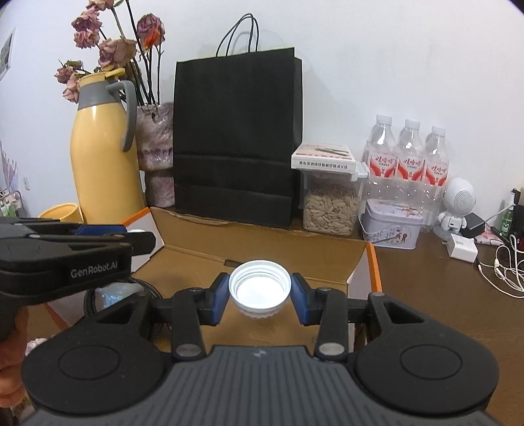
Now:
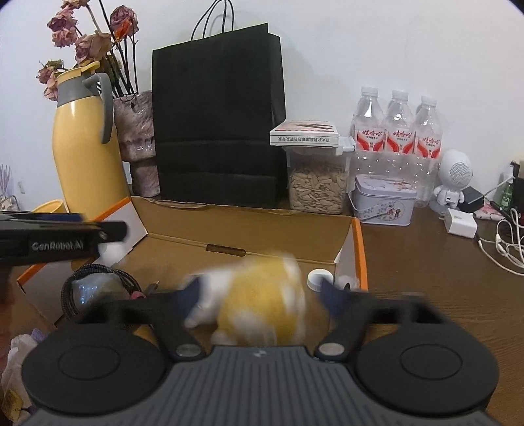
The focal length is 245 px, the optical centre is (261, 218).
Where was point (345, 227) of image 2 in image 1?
[359, 251]
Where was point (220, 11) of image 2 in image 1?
[243, 29]
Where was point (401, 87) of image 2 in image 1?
[413, 117]
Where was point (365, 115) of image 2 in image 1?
[378, 142]
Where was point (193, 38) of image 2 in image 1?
[218, 54]
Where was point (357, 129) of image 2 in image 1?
[370, 156]
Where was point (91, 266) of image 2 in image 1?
[114, 275]
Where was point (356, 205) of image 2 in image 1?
[366, 229]
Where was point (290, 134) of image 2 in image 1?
[310, 159]
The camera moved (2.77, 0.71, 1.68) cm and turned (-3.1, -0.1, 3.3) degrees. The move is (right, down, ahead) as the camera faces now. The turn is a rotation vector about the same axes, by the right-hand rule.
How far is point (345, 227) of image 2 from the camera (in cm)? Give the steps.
Same point in image 1: (359, 251)
Lens distortion: too large to triangulate
Estimated depth ≈ 26.8 cm
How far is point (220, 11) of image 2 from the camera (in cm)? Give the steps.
Same point in image 1: (243, 29)
Lens distortion: too large to triangulate
Estimated depth ≈ 38.7 cm
